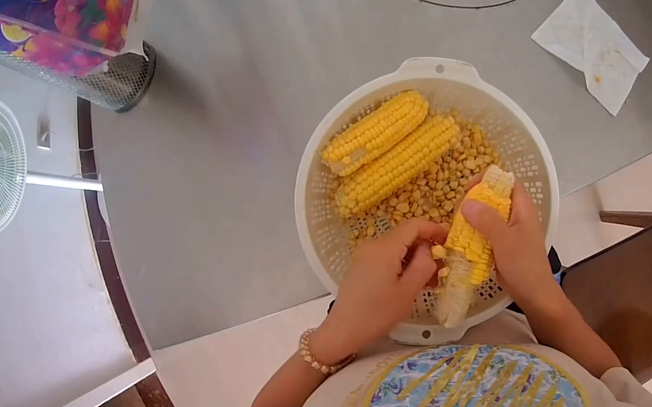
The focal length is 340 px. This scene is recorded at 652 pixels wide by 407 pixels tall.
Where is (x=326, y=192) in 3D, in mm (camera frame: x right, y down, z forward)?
(0, -12, 367)

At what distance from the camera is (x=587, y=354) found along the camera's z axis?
0.23 metres

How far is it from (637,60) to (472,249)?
41.3 cm

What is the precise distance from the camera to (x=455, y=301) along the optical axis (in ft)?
0.85

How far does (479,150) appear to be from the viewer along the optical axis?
1.142 ft

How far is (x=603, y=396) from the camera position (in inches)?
6.03

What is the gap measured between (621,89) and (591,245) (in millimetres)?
762

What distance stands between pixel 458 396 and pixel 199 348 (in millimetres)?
1217

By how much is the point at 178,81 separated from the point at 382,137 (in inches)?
14.09

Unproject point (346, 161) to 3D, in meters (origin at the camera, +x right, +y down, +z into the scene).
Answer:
(0.019, -0.039, 0.314)

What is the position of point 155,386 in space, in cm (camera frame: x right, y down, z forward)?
(-81.9, 79.2, 124.2)

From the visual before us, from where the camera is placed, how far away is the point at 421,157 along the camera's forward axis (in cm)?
32.1

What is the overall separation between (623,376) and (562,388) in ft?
0.33

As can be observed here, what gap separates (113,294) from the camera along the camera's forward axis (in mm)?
1167

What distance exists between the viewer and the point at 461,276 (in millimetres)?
258

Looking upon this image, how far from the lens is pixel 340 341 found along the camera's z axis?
260 mm

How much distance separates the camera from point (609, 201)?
0.82 m
